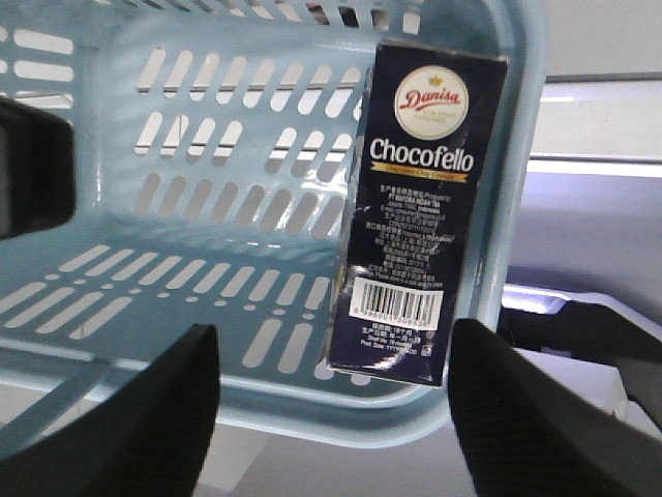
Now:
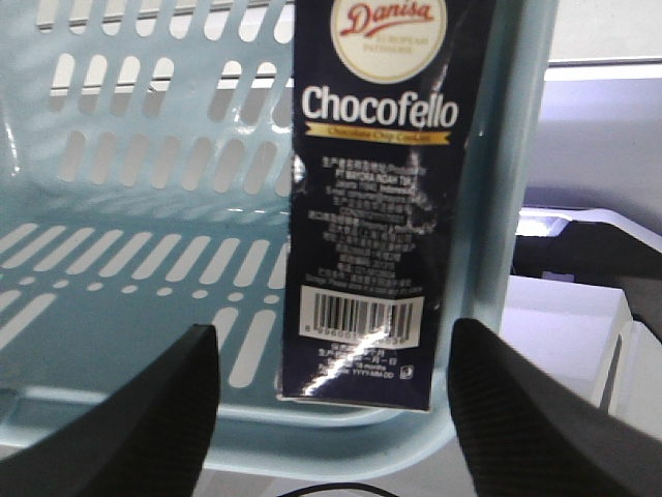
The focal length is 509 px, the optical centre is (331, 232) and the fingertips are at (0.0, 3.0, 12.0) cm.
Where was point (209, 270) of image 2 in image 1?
[255, 291]
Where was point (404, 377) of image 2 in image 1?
[425, 354]
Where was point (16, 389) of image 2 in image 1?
[109, 360]
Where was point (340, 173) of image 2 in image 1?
[391, 196]
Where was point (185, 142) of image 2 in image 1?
[243, 188]
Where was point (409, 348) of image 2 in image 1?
[429, 330]
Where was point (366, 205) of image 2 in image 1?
[407, 219]
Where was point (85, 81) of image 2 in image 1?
[168, 134]
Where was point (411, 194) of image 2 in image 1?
[439, 213]
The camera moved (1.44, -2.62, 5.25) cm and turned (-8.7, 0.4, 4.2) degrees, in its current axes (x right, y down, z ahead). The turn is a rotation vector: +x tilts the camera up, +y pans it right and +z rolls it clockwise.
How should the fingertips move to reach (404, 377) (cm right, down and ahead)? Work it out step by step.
In image 1: (425, 354)
Lens distortion: small
With the camera's turn undone = (425, 354) rotated by (8.7, -0.4, -4.2) degrees = (425, 268)
Shift in y = 268 - 377 = -109 px
Pixels from centre = 268 - 232 = 36 px
Depth = (focal length * move down - pixels from centre * move ahead) / shift = (509 * (-2.62) - 36 * 5.25) / (-109) = (-1333.58 - 189) / (-109) = -1522.58 / (-109) = 14.0 cm
Right of the camera = (x - centre x) * depth / focal length = (404 - 331) * 14.0 / 509 = 2.0 cm
Down from the camera = (y - centre y) * depth / focal length = (377 - 232) * 14.0 / 509 = 4.0 cm
Offset = (right, down, depth) - fingertips = (2.0, 4.0, 14.0) - (0.0, 3.0, 12.0) = (2.0, 1.0, 2.0) cm
Between the fingers? maybe
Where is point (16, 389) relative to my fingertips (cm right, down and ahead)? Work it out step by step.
In image 1: (109, 360)
Lens distortion: small
With the camera's turn undone = (109, 360) rotated by (8.7, -0.4, -4.2) degrees = (118, 296)
Shift in x = 118 - 16 = 102 px
Pixels from centre = 118 - 331 = -213 px
Depth = (focal length * move right - pixels from centre * move ahead) / shift = (509 * 1.44 - (-213) * 5.25) / 102 = (732.96 - (-1118.25)) / 102 = 1851.21 / 102 = 18.1 cm
Right of the camera = (x - centre x) * depth / focal length = (16 - 331) * 18.1 / 509 = -11.2 cm
Down from the camera = (y - centre y) * depth / focal length = (389 - 232) * 18.1 / 509 = 5.6 cm
Offset = (right, down, depth) - fingertips = (-11.2, 5.6, 18.1) - (0.0, 3.0, 12.0) = (-11.2, 2.6, 6.1) cm
Between the fingers? no
